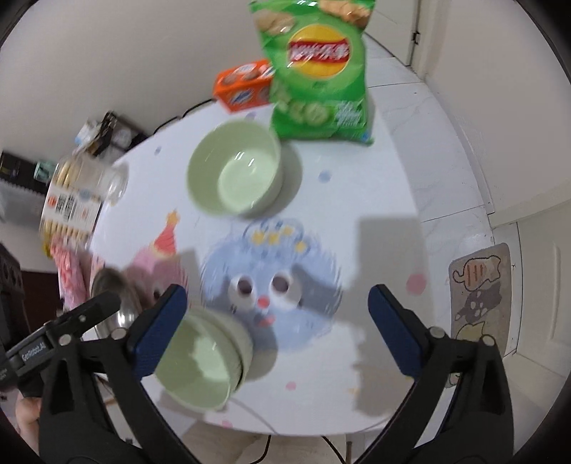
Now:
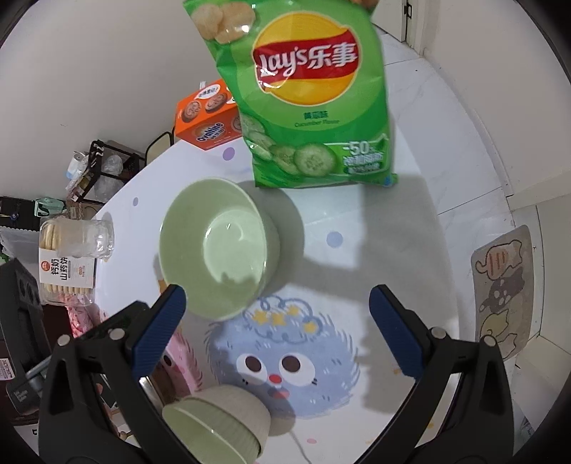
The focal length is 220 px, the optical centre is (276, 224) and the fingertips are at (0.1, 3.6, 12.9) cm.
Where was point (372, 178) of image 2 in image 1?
[353, 132]
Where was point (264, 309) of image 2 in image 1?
[263, 230]
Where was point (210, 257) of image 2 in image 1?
[224, 185]
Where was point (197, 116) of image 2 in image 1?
[234, 83]
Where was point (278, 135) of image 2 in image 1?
[295, 93]
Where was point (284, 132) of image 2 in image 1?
[300, 92]
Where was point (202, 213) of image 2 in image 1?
[226, 149]
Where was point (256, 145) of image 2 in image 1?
[279, 102]
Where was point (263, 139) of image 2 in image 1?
[285, 95]
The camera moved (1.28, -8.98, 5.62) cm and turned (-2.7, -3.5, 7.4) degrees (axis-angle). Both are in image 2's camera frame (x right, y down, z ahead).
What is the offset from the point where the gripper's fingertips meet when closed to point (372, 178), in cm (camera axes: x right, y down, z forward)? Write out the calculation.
Same point in image 1: (353, 132)
Lens distortion: too large to triangulate
Depth: about 15.0 cm
Right of the camera: about 7.1 cm
Down from the camera: about -3.4 cm
Offset = (right, down, depth) - fingertips = (7.1, -3.4, 15.0) - (0.1, 3.6, 12.9) = (7.0, -7.0, 2.1) cm
Is that point where the fingertips would close? no
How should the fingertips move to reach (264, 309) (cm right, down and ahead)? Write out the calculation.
Same point in image 1: (263, 230)
Lens distortion: small
Corrected for the turn = (263, 230) rotated by (2.7, 3.5, -7.4) degrees = (277, 220)
Disparity in y = 220 - 309 = -89 px
Pixels from centre = 220 - 224 = -4 px
Depth = (focal length * move down - pixels from centre * move ahead) / disparity = (220 * (-8.98) - (-4) * 5.62) / (-89) = (-1975.6 - (-22.48)) / (-89) = -1953.12 / (-89) = 21.9 cm
Right of the camera: about -1.2 cm
Down from the camera: about 9.0 cm
Offset = (right, down, depth) - fingertips = (-1.2, 9.0, 21.9) - (0.1, 3.6, 12.9) = (-1.3, 5.4, 9.0) cm
Is that point where the fingertips would close? no
